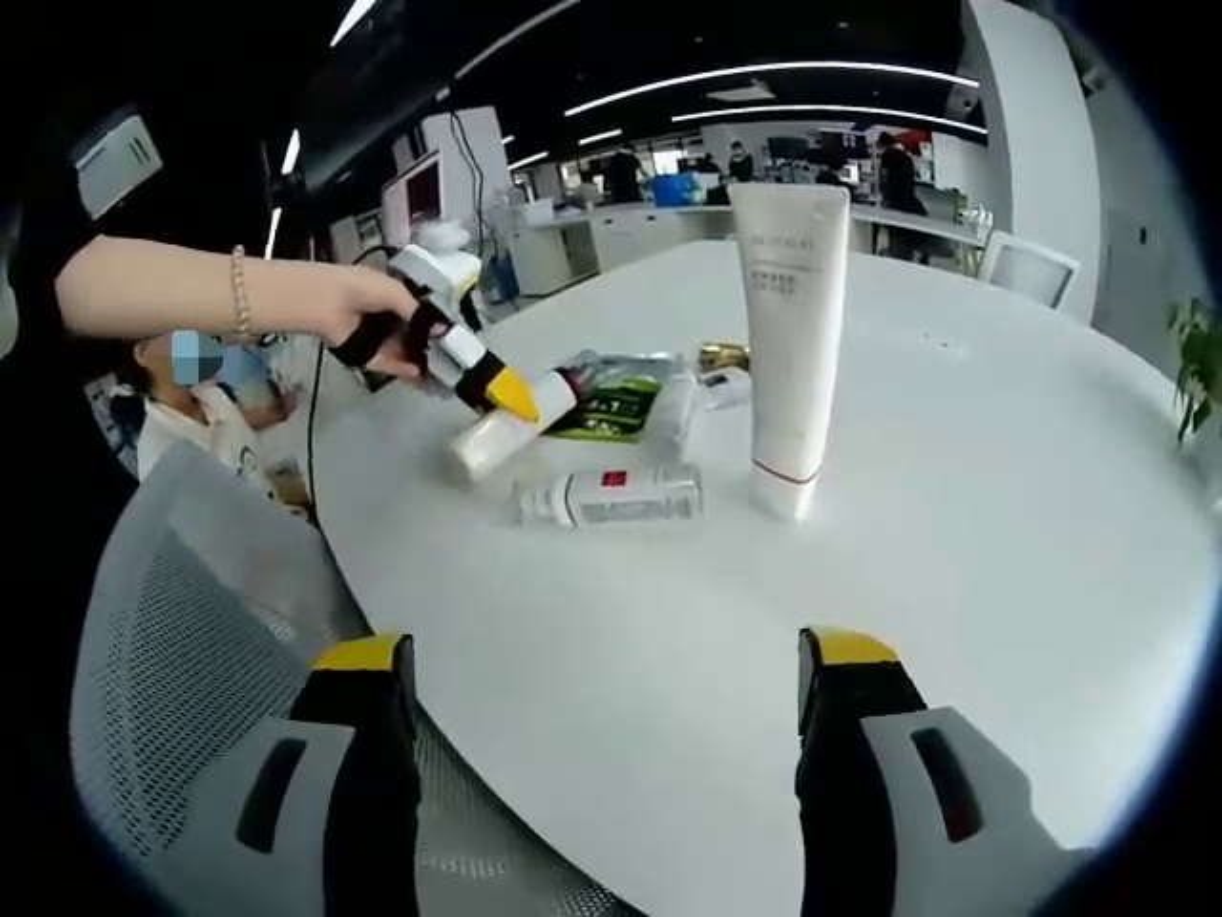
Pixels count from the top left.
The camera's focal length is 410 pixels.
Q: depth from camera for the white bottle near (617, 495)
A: 9.6 inches
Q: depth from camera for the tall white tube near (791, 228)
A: 5.6 inches
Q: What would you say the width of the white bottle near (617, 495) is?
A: 1.3 inches
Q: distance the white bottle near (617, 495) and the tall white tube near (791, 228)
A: 6.9 inches
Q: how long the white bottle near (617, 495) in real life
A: 4.7 inches
